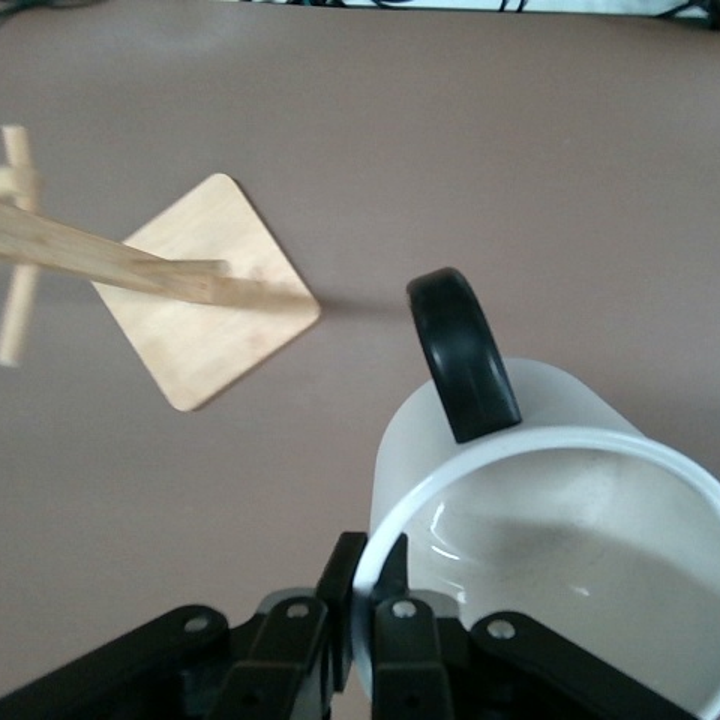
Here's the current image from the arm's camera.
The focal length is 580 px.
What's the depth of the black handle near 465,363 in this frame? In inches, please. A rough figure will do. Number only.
5
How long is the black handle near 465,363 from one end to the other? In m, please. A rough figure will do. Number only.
0.04
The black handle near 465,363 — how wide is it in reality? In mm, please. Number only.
16
